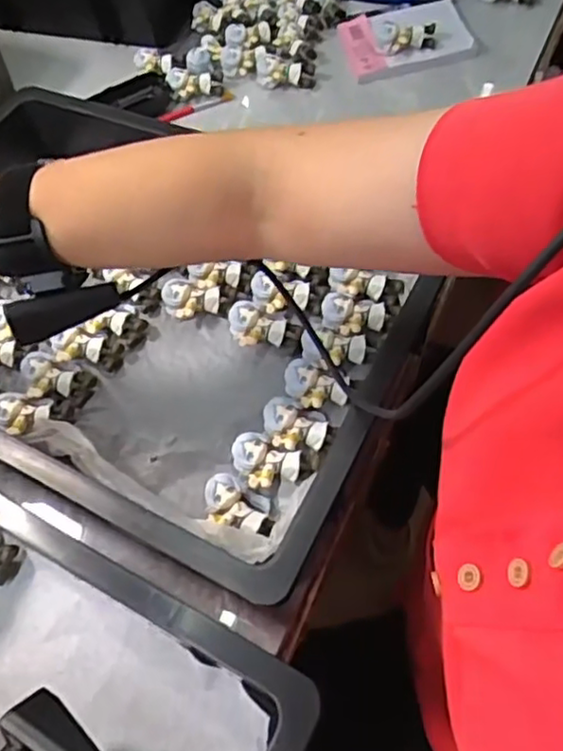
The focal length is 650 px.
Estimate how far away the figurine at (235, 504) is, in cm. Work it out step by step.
Edges: (205, 502), (273, 520)
Real span ≈ 4.9 cm
Span in pixels = sqrt((273 - 205)^2 + (520 - 502)^2) = 70 px
Depth = focal length * real span / span in pixels = 650 * 4.9 / 70 = 45.5 cm
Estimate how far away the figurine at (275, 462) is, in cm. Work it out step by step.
Edges: (231, 447), (313, 471)
Real span ≈ 6.1 cm
Span in pixels = sqrt((313 - 231)^2 + (471 - 447)^2) = 85 px
Depth = focal length * real span / span in pixels = 650 * 6.1 / 85 = 46.6 cm
